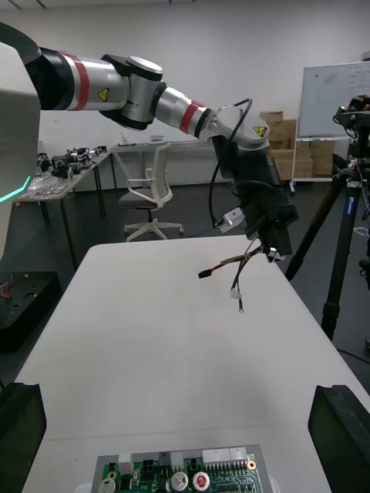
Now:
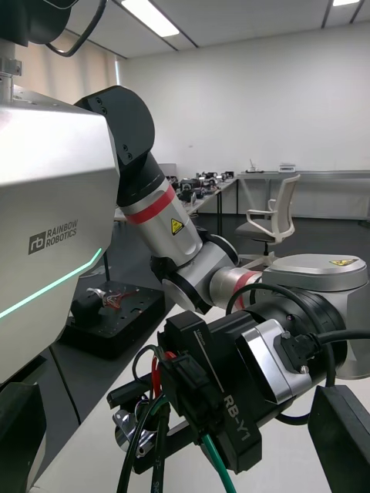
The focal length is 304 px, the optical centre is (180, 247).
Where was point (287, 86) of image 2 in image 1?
[146, 58]
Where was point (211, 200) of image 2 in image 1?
[89, 175]
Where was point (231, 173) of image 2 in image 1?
[104, 148]
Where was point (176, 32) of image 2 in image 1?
out of view
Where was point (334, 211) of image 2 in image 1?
[203, 176]
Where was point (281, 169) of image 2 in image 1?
[152, 141]
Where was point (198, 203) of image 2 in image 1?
[76, 179]
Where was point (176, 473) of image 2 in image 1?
[117, 387]
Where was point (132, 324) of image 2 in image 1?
[28, 310]
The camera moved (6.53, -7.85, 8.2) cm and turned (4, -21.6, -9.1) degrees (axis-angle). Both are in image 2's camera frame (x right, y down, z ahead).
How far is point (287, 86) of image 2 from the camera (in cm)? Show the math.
In image 1: (146, 58)
Lens distortion: small
With the camera's turn undone = (146, 58) rotated by (-4, 21.6, 9.1) degrees = (291, 84)
Shift in x = 291 - 287 = 4 px, too small to triangulate
Depth: about 442.8 cm
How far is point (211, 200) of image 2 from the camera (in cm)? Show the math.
In image 1: (89, 175)
Lens distortion: small
With the camera's turn undone = (89, 175) rotated by (-4, 21.6, 9.1) degrees = (216, 195)
Shift in x = 216 - 211 = 5 px, too small to triangulate
Depth: about 506.3 cm
